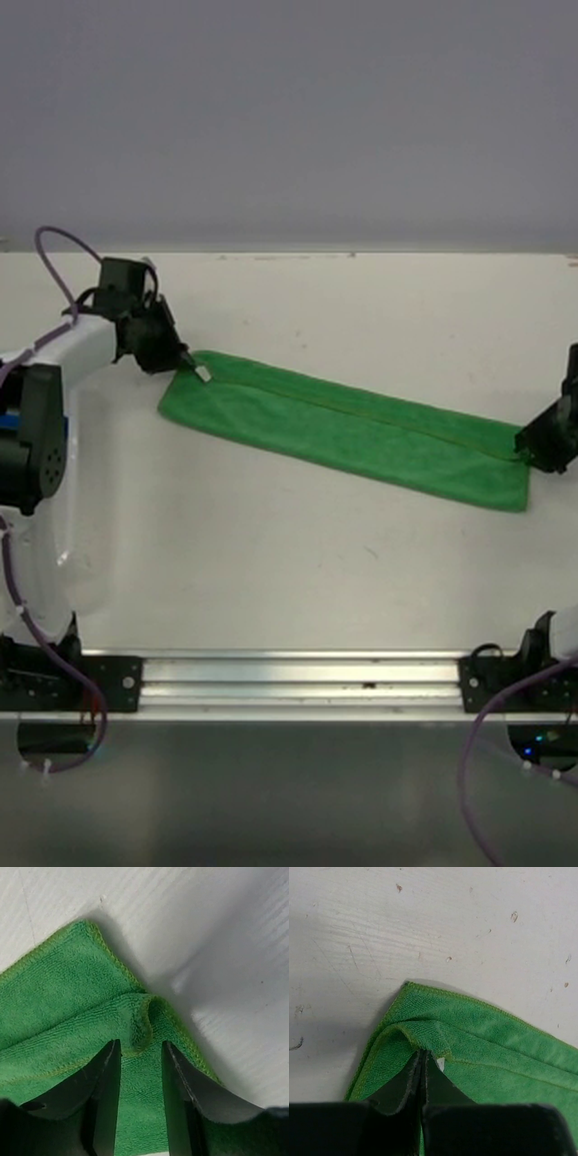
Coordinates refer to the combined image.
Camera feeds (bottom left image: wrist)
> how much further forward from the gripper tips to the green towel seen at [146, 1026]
1.3 centimeters.
